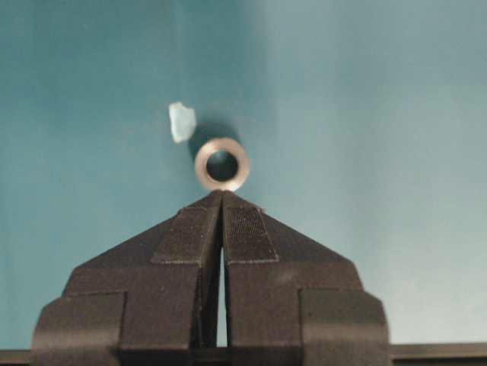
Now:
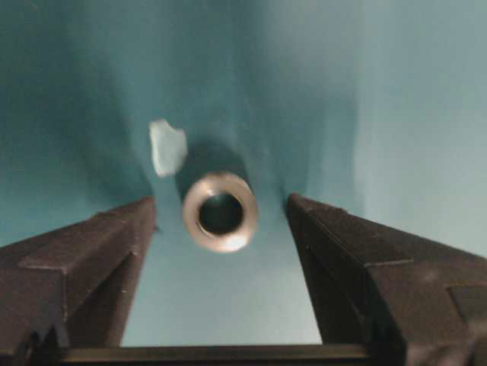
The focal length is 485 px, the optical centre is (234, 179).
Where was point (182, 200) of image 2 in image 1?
[193, 158]
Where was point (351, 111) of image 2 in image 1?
[313, 90]
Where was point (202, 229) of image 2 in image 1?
[209, 177]
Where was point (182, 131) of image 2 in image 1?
[192, 109]
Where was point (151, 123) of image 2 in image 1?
[170, 105]
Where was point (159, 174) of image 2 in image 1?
[176, 140]
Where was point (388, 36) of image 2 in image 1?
[336, 35]
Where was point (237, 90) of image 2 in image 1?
[230, 78]
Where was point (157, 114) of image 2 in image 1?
[174, 98]
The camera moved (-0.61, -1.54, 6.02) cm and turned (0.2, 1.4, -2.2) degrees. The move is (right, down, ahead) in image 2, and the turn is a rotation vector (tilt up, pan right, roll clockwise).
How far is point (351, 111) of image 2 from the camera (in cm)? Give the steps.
In image 1: (313, 90)
Lens distortion: small
Corrected for the turn = (313, 90) rotated by (-0.2, -1.4, 2.2) degrees = (304, 95)
Shift in x = 304 - 351 = -47 px
Pixels from centre = 304 - 234 = 70 px
Depth = (focal length * move right - pixels from centre * move ahead) / shift = (485 * (-0.61) - 70 * 6.02) / (-47) = (-295.85 - 421.4) / (-47) = -717.25 / (-47) = 15.3 cm
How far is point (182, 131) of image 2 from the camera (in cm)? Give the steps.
In image 1: (192, 109)
Lens distortion: small
Corrected for the turn = (192, 109) rotated by (-0.2, -1.4, 2.2) degrees = (183, 109)
Shift in y = 109 - 131 = -22 px
Pixels from centre = 109 - 179 = -70 px
Depth = (focal length * move down - pixels from centre * move ahead) / shift = (485 * (-1.54) - (-70) * 6.02) / (-22) = (-746.9 - (-421.4)) / (-22) = -325.5 / (-22) = 14.8 cm
